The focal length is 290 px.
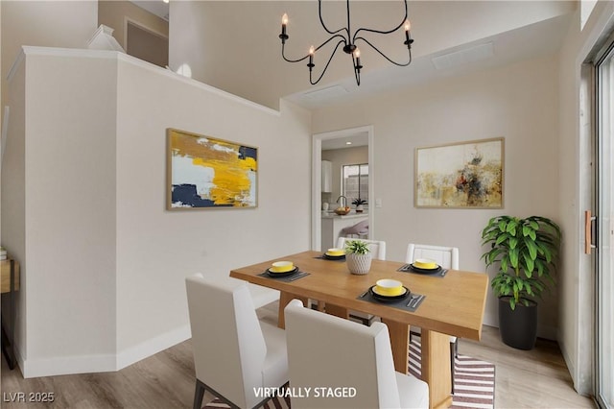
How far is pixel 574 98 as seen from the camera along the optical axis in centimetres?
199

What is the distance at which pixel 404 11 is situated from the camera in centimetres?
266

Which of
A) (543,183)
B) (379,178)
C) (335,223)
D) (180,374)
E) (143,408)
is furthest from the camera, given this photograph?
(335,223)

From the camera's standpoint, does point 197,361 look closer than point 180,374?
Yes

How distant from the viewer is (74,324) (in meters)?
2.09

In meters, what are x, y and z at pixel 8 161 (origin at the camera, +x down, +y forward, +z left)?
(-0.35, 2.37, 2.47)

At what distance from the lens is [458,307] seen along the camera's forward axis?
125cm

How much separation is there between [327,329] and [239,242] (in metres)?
2.34

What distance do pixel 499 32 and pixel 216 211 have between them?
9.42 feet

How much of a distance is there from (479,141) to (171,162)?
2.93m

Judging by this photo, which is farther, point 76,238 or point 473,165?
point 473,165

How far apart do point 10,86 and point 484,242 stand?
4372 mm

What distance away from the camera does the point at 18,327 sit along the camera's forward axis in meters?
2.14

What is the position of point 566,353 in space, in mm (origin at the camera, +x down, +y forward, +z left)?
(1139, 2191, -1982)

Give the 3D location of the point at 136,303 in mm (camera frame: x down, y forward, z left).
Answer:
(784, 2266, 1345)

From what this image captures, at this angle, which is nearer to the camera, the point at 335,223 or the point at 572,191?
the point at 572,191

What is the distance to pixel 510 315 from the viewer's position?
2.41 metres

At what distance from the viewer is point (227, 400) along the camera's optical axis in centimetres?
133

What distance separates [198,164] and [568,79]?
3.07m

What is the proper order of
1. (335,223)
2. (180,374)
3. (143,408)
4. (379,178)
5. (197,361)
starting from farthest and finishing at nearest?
(335,223)
(379,178)
(180,374)
(143,408)
(197,361)

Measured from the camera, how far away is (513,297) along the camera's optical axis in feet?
7.95

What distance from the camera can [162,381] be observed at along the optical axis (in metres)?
1.99

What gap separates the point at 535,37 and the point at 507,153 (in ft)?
3.14
